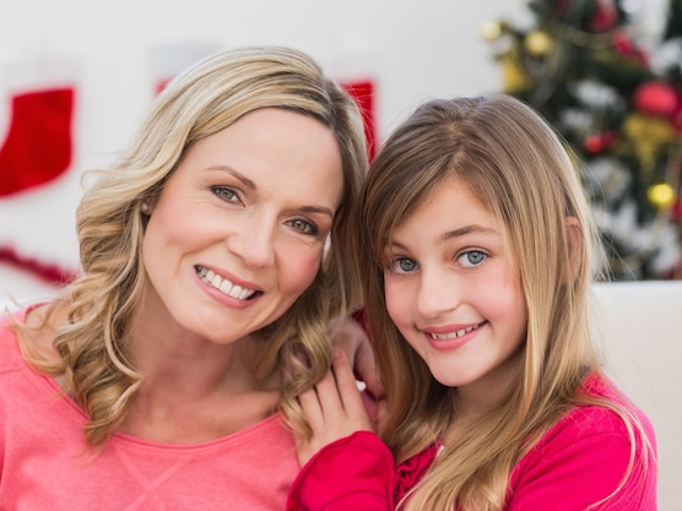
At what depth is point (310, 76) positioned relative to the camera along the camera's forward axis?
1.69 m

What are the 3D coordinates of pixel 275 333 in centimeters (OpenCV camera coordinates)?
(-12, 14, 188)

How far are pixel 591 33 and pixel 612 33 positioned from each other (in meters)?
0.07

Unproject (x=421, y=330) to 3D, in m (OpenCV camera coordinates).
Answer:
(0.12, 0.12, 1.61)

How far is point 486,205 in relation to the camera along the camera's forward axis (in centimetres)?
153

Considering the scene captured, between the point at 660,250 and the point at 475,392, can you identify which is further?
the point at 660,250

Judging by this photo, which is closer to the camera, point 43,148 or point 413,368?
point 413,368

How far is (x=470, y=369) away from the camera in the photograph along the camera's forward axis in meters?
1.56

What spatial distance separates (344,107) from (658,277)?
84.7 inches

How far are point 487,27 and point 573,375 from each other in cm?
208

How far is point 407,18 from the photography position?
4.26 meters

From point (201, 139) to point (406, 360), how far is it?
52cm

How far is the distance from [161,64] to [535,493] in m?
2.86

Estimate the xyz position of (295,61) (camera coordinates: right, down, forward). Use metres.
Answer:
(-0.08, -0.32, 1.69)

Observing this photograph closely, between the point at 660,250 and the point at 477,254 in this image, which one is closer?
the point at 477,254

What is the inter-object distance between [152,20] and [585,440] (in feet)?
9.76

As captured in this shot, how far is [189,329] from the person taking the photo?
165 cm

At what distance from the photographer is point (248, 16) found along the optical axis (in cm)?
408

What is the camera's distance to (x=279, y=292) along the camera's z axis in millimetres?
1656

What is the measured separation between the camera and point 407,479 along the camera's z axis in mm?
1690

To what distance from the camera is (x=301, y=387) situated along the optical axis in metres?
1.80
